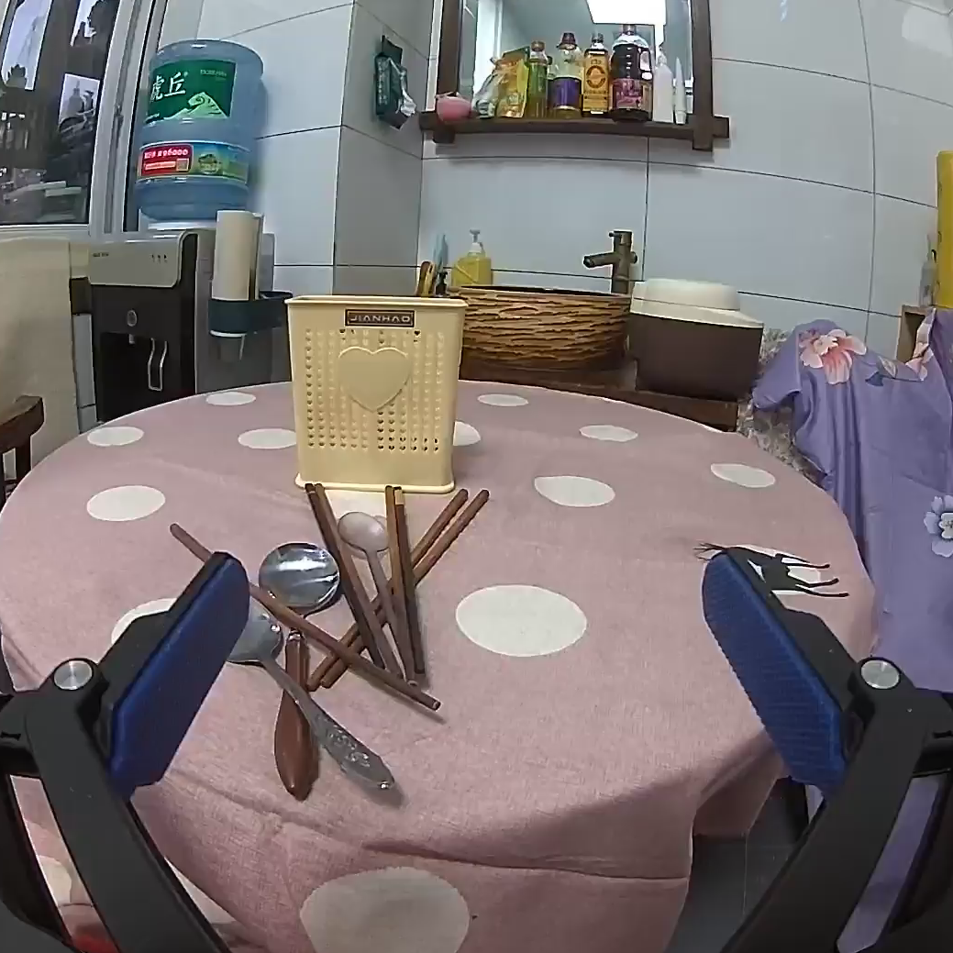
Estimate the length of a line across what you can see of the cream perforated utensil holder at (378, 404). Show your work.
True size ~ 13.1 cm
Opposite edges: (293, 389), (456, 396)
Size in the image = sqrt((456 - 293)**2 + (396 - 389)**2) = 163 px
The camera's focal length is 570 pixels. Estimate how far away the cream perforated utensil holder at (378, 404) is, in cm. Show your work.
Depth = focal length * true size / size in the image = 570 * 13.1 / 163 = 45.8 cm
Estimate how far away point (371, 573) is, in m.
0.317
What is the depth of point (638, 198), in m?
1.278
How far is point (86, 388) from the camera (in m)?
1.049
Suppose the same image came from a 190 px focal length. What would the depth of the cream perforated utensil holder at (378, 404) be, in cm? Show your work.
Depth = focal length * true size / size in the image = 190 * 13.1 / 163 = 15.3 cm
